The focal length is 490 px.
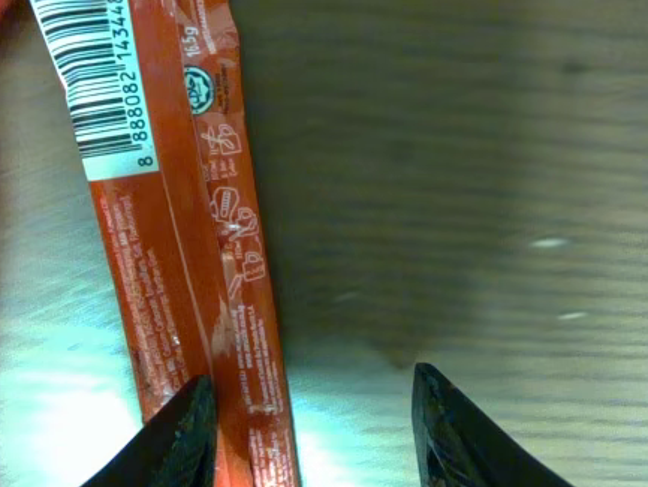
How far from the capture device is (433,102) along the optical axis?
0.320ft

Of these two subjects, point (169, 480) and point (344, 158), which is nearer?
point (169, 480)

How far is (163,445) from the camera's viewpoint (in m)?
0.067

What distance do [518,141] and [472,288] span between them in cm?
3.2

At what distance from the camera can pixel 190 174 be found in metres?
0.092

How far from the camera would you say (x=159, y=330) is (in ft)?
0.320

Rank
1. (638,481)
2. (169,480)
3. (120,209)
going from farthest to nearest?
(638,481) → (120,209) → (169,480)

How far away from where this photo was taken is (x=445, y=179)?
101mm

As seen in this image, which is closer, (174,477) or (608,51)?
(174,477)

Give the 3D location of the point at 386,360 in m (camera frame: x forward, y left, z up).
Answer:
(0.107, -0.014, -0.025)

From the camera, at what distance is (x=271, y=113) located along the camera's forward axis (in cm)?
9.4

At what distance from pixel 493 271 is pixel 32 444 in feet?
0.348

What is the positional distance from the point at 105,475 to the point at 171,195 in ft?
0.164

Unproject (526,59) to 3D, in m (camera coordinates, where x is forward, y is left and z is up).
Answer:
(0.098, -0.040, 0.037)

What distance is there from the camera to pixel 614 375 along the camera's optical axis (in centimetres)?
11.3

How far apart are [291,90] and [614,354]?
0.302 feet

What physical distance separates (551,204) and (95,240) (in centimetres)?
9.5

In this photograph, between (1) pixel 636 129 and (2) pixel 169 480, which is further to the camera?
(1) pixel 636 129

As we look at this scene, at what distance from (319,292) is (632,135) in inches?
2.87

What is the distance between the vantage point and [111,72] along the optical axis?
0.282 ft

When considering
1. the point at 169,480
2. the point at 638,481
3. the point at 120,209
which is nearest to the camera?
the point at 169,480

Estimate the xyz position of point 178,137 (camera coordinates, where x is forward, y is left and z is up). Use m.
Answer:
(0.090, 0.027, 0.020)

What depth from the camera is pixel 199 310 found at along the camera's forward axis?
0.098 metres
